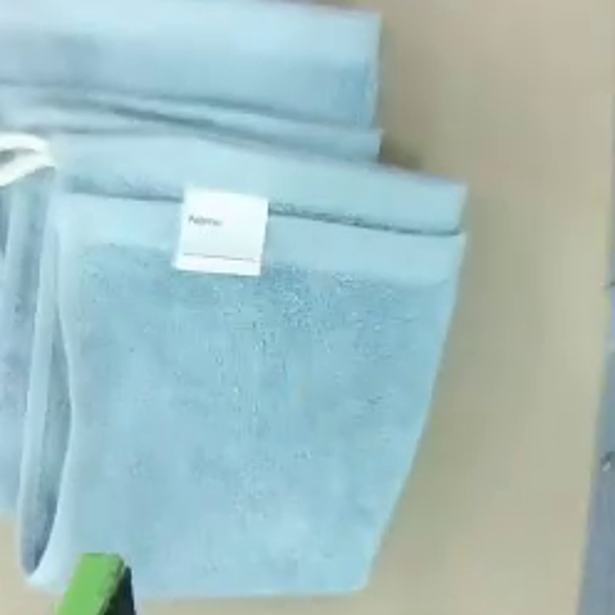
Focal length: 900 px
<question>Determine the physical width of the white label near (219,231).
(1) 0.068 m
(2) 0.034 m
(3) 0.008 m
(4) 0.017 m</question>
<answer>2</answer>
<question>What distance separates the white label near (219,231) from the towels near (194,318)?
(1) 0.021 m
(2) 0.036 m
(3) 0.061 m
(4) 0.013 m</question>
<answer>2</answer>
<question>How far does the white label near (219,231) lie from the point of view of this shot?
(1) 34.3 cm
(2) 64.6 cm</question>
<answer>1</answer>
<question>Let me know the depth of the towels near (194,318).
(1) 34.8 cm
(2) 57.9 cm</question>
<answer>1</answer>
